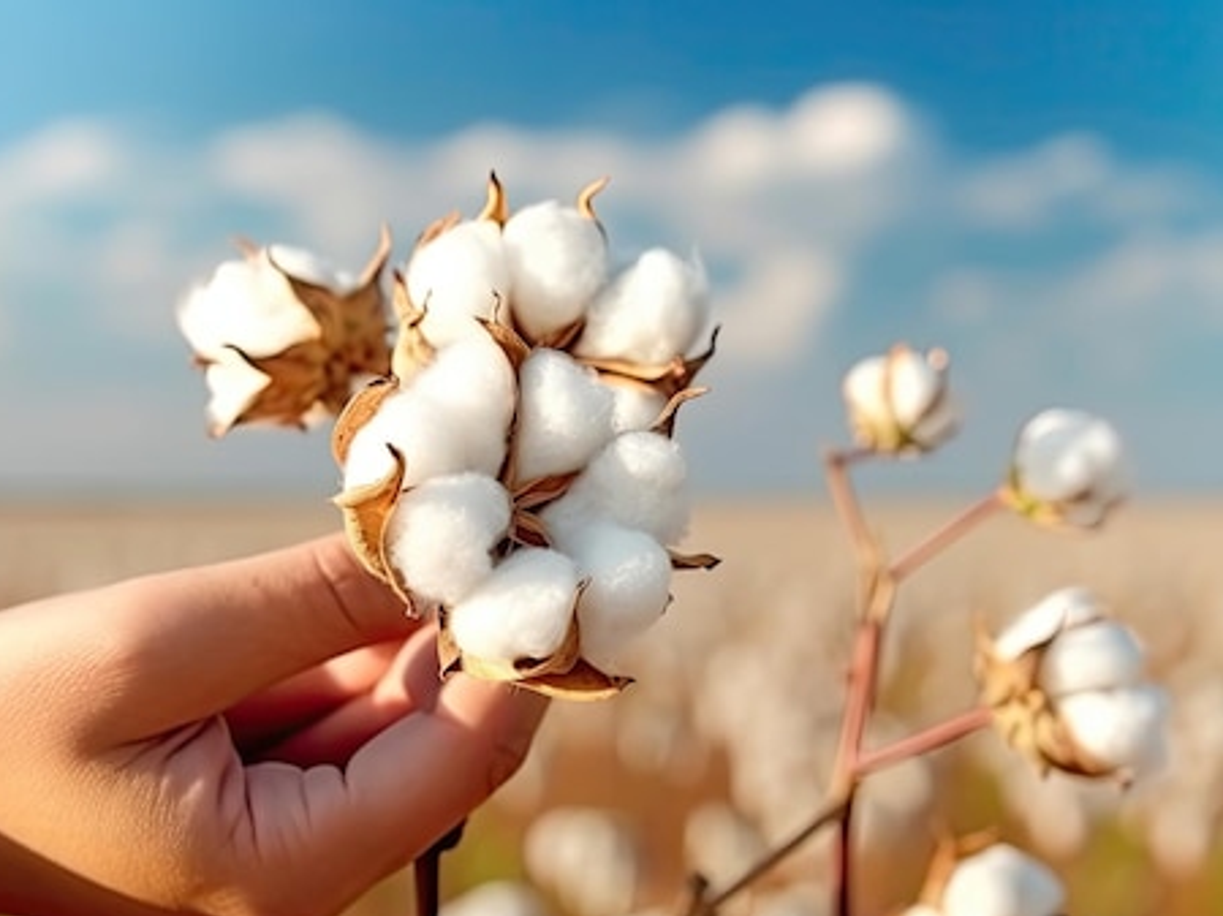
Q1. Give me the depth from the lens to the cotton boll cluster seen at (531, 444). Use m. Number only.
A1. 0.564

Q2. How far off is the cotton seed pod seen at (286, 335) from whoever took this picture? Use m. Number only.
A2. 0.719

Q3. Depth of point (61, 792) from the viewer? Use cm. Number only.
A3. 66.5

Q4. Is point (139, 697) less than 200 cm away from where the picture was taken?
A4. yes

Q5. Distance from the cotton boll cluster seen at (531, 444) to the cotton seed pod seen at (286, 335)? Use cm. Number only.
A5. 17.5

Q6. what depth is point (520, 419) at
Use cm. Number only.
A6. 56.4

